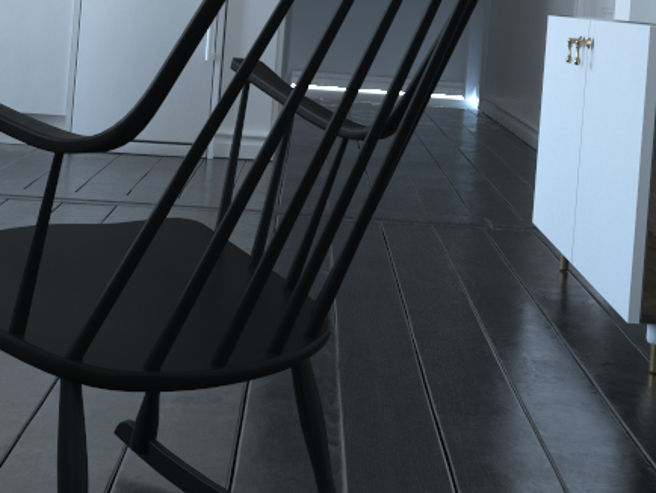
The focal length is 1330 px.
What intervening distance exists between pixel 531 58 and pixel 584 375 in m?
4.84

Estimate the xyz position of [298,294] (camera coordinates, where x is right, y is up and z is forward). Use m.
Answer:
(-0.03, -0.05, 1.58)

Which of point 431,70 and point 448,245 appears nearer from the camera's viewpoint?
point 431,70

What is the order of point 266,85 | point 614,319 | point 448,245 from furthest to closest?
point 448,245 > point 614,319 > point 266,85

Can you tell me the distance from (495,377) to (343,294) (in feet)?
2.42

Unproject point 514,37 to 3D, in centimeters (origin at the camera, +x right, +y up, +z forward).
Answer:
(114, 127, 809)

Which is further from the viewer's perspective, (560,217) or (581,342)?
(560,217)

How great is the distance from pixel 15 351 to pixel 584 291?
2.34 metres

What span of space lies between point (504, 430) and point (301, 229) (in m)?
1.92

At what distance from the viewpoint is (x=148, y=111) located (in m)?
1.37

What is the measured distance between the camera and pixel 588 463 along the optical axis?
2293mm

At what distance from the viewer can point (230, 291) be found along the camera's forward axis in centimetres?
179

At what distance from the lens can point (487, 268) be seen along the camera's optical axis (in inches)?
152

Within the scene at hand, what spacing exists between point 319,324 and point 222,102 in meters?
0.41

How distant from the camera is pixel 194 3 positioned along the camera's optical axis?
566cm

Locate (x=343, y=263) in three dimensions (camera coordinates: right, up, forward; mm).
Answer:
(19, -19, 1626)

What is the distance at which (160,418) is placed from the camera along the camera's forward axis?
2405 millimetres

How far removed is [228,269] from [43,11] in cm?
409

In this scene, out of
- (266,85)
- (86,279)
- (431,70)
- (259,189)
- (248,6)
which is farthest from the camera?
(248,6)

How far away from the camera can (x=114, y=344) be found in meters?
1.56

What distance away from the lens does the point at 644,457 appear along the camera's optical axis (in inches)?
92.1

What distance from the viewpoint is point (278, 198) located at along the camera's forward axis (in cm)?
492

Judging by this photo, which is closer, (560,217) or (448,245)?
(560,217)
